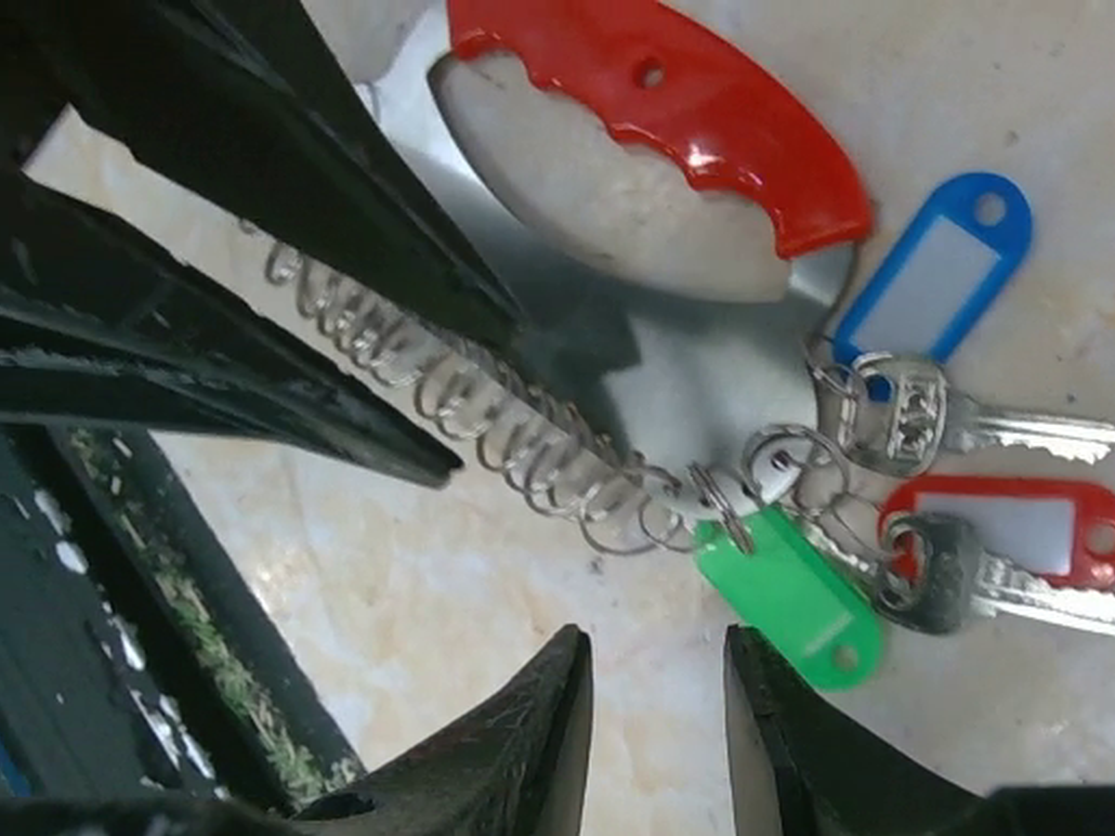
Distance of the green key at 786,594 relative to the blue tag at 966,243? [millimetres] 78 mm
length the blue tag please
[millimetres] 39 mm
